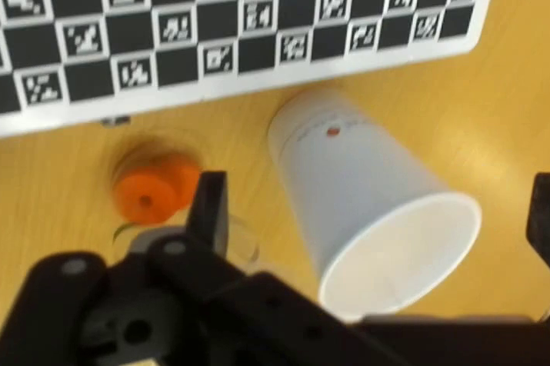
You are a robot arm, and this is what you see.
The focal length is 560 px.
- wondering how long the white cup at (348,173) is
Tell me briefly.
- It's about 4.6 inches long.
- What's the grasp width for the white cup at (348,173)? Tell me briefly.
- Close to 2.9 inches.
